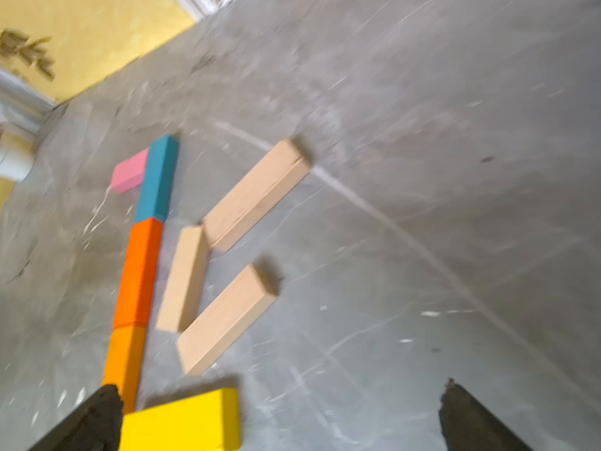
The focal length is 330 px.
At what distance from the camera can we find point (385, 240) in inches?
7.63

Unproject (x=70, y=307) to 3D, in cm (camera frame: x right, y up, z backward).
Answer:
(-24.5, -8.1, -33.0)

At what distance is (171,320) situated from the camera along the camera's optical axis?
234 millimetres

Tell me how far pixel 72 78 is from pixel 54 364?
1.621 feet

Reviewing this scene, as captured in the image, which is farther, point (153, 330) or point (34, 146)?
point (34, 146)

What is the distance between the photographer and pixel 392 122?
0.22m

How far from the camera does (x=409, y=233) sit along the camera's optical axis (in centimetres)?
18.9

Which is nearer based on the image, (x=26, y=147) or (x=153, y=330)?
(x=153, y=330)

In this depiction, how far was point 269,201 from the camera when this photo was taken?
238 millimetres

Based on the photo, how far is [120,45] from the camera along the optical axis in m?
0.50

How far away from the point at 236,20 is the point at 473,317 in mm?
378

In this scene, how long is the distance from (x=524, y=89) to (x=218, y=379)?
0.790ft

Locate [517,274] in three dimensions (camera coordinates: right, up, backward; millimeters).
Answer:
(98, -21, -159)

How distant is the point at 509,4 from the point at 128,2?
0.47 meters

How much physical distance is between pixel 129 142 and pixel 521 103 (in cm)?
40.2

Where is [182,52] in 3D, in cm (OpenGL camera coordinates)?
(-15.7, 21.5, -41.8)

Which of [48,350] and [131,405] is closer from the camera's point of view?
[131,405]

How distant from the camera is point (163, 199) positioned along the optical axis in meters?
0.30

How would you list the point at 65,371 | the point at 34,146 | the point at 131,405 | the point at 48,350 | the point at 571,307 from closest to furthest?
the point at 571,307, the point at 131,405, the point at 65,371, the point at 48,350, the point at 34,146

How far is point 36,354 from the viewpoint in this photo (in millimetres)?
330

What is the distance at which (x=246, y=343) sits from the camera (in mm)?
214

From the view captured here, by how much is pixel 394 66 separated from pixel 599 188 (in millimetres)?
137

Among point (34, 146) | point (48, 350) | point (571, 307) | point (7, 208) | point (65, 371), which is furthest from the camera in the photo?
point (34, 146)
